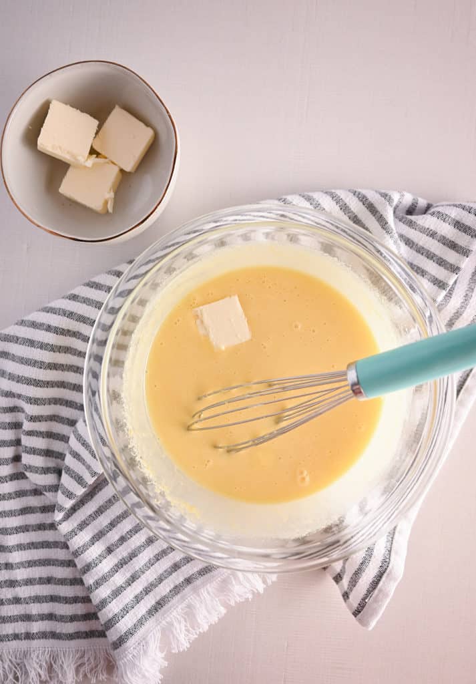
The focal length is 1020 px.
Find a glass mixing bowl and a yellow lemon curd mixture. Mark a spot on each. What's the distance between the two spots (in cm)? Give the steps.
Glass mixing bowl: at (183, 516), depth ≈ 65.3 cm
Yellow lemon curd mixture: at (270, 352), depth ≈ 62.7 cm
Offset in the image plane ≈ 11.8 cm
Depth offset = 65.3 - 62.7 = 2.6 cm
Distance = √(offset in the image plane² + depth offset²) = √(11.8² + 2.6²) = 12.1 cm
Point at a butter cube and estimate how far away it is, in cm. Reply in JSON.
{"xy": [123, 139], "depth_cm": 66.1}
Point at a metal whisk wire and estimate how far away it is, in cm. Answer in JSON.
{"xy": [280, 393], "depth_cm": 62.7}
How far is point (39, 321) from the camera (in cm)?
66.6
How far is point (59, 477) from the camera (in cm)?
67.0
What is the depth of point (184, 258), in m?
0.66
